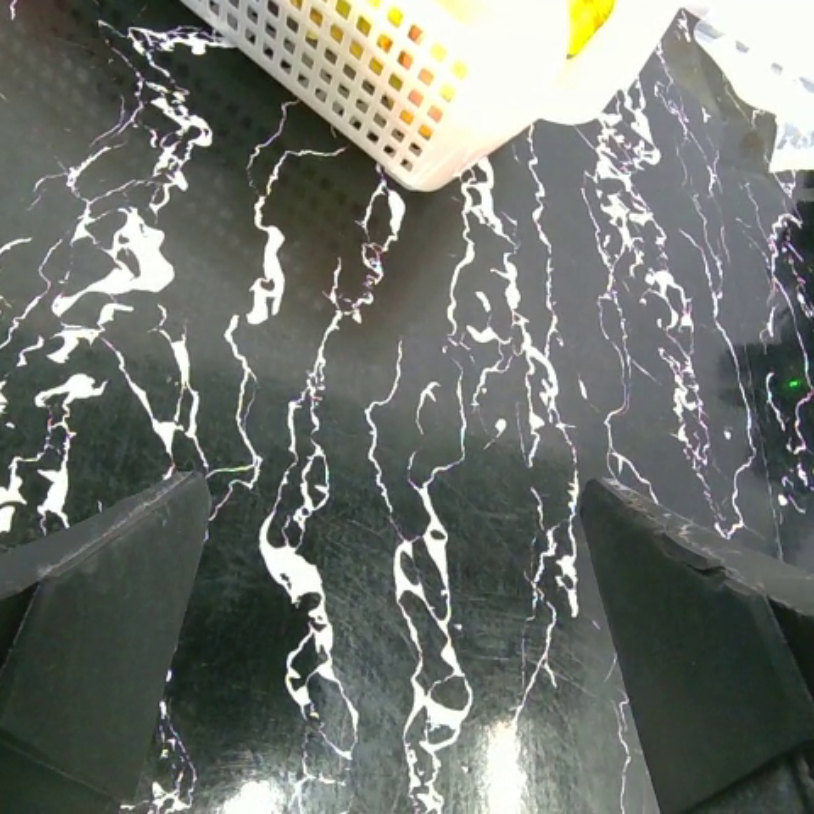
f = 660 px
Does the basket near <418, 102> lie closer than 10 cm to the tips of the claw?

No.

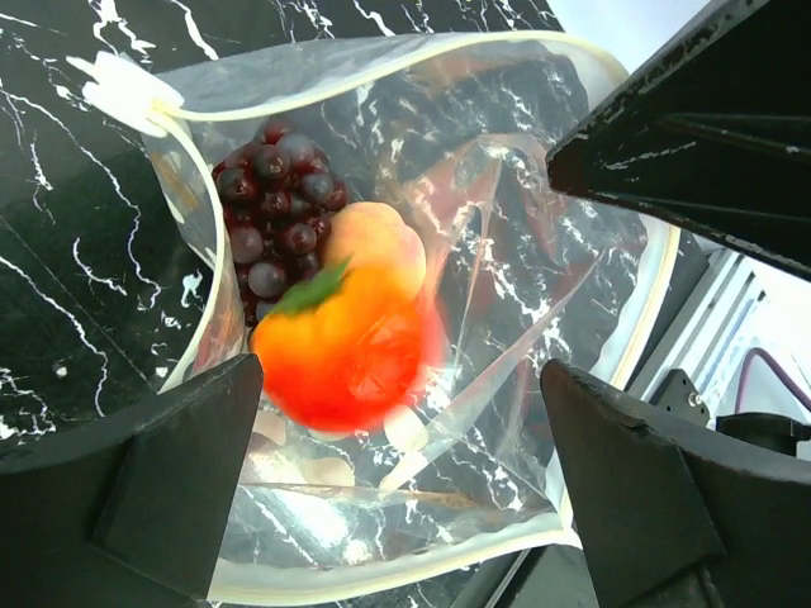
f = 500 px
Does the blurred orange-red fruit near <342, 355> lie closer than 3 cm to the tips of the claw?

No.

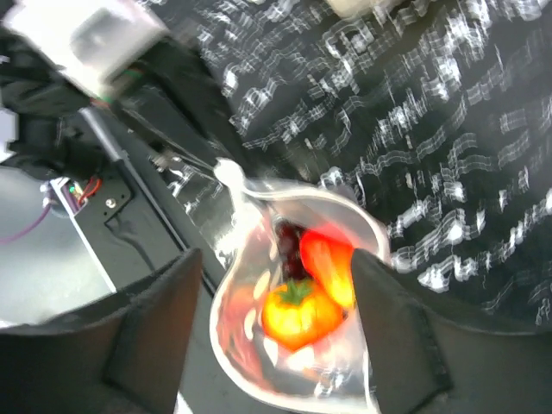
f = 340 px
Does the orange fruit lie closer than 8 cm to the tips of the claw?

No.

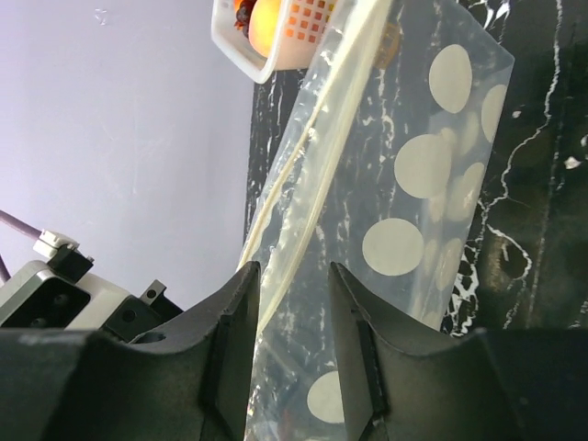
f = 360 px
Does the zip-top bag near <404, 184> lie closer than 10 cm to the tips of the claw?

Yes.

